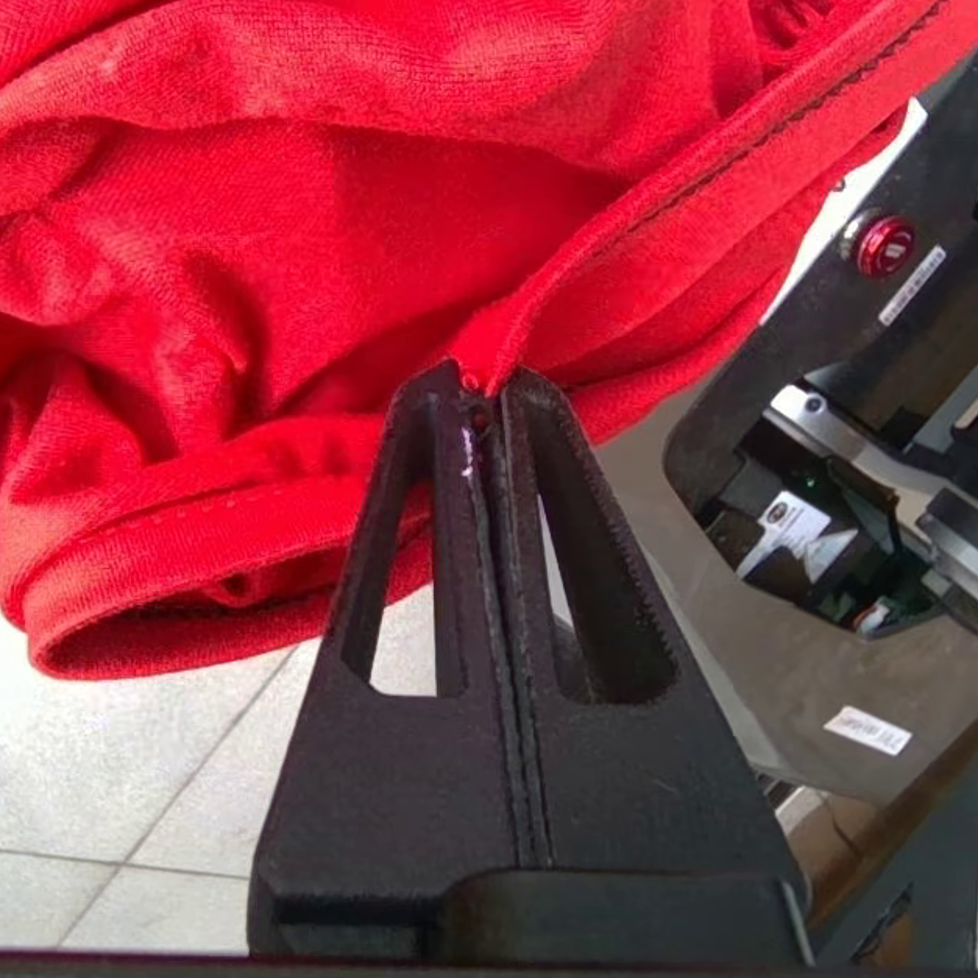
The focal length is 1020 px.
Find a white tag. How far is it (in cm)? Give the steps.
Location: (935, 258)
Edge pixels: (882, 321), (944, 248)
Size in pixels = √((944 - 882)² + (321 - 248)²) = 96 px
True size ≈ 4.1 cm
Distance from the camera = focal length · true size / size in pixels = 1020 · 4.1 / 96 = 43.6 cm
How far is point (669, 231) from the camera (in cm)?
13.5
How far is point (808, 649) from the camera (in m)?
0.573
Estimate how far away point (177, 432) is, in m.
0.135
